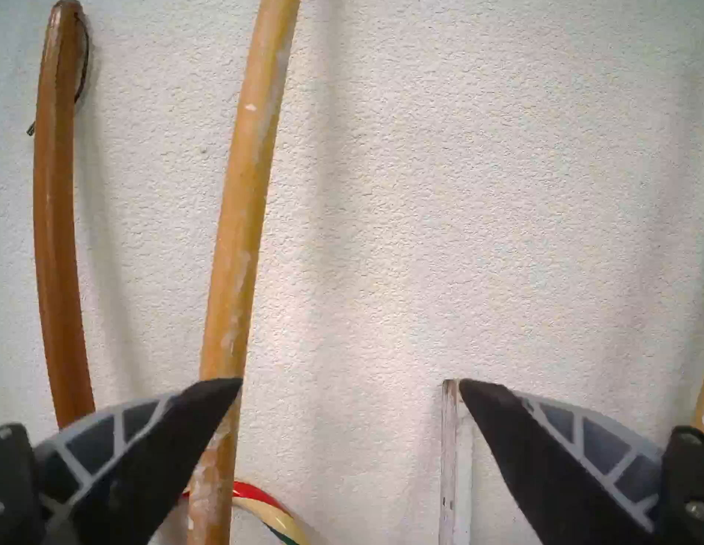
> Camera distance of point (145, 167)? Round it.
approximately 0.28 m
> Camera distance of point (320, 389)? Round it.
approximately 0.31 m
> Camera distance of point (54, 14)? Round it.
approximately 0.24 m
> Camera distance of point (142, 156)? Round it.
approximately 0.28 m
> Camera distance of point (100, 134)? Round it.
approximately 0.28 m
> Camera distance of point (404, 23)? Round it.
approximately 0.26 m
